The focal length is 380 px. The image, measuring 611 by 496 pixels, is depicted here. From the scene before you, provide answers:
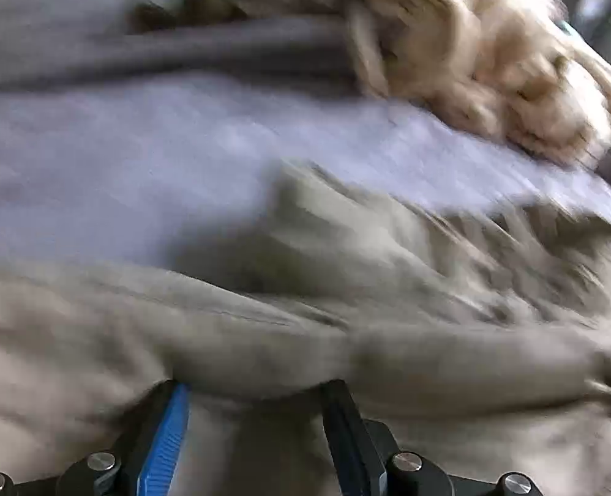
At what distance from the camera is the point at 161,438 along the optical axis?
0.080 m

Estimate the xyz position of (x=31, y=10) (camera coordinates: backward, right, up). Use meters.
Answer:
(-0.434, -0.452, 0.447)

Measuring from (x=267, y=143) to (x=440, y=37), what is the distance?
189 mm

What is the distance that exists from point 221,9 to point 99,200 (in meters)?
0.221

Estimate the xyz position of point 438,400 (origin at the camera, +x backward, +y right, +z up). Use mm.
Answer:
(-116, 47, -50)

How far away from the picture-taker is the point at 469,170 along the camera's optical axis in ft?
1.121

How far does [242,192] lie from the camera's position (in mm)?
240

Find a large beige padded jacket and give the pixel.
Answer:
(312, 303)

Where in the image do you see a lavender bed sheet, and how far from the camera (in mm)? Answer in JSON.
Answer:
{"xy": [37, 168], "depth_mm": 216}

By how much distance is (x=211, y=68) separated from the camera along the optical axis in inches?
13.60

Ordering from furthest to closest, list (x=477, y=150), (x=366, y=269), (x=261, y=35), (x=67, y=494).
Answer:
(x=477, y=150) > (x=261, y=35) > (x=366, y=269) > (x=67, y=494)

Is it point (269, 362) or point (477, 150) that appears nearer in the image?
point (269, 362)

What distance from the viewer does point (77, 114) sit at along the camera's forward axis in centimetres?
26.7

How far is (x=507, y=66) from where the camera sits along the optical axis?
339mm

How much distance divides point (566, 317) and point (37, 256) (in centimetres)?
29.8

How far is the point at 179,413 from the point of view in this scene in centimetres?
10.0

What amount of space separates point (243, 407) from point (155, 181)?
6.53 inches

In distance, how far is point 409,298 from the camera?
0.162m

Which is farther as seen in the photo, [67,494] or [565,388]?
[565,388]
